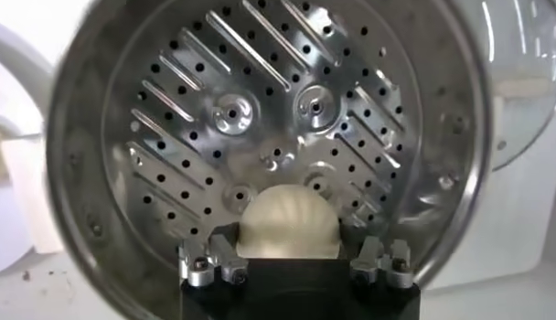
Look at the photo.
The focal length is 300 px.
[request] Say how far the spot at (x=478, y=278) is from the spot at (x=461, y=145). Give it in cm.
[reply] Somewhere around 45 centimetres.
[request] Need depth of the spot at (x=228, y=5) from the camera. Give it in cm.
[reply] About 22 centimetres from the camera.
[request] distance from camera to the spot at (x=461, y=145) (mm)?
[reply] That's 244 millimetres.
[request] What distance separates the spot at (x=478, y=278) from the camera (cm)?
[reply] It's roughly 56 centimetres from the lens.
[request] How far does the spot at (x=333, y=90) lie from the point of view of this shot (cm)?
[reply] Its depth is about 26 centimetres.
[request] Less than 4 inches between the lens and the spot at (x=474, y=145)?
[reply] No.
